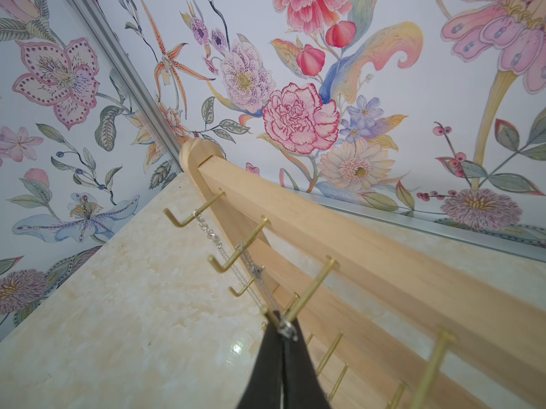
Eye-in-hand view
the brass peg at x=315, y=286 vs point x=241, y=350 nearer: brass peg at x=315, y=286
nearer item, point x=149, y=21 vs point x=118, y=143: point x=149, y=21
shallower of point x=293, y=111 and point x=145, y=133: point x=293, y=111
point x=468, y=177 range from camera (meters): 0.31
sensor-to-point x=469, y=279 distance (meters): 0.07
distance between point x=241, y=350 and the brass peg at x=315, y=286 (meters): 0.30
true distance point x=118, y=143 to point x=468, y=177 (meters): 0.74
